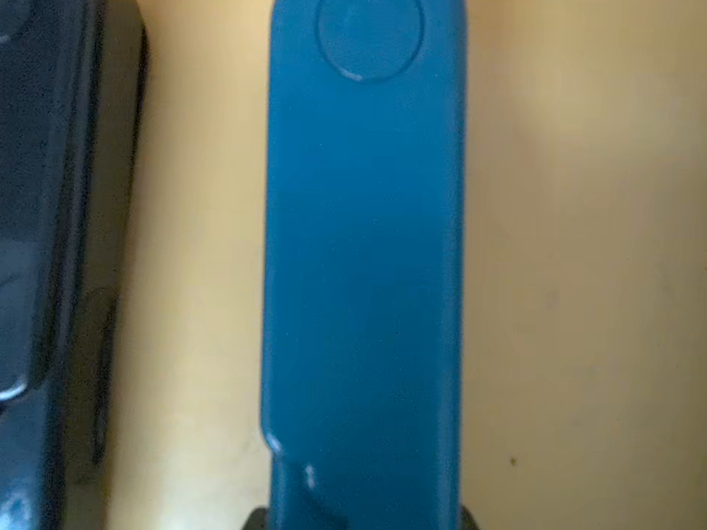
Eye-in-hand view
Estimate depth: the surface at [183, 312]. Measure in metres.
The surface at [183, 312] appears at a camera distance of 0.104 metres.
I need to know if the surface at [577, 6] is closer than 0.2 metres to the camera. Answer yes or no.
Yes
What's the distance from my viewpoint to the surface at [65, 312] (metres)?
The distance from the camera to the surface at [65, 312] is 0.083 metres.
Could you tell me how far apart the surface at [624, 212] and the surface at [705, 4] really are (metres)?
The distance from the surface at [624, 212] to the surface at [705, 4] is 0.039 metres.
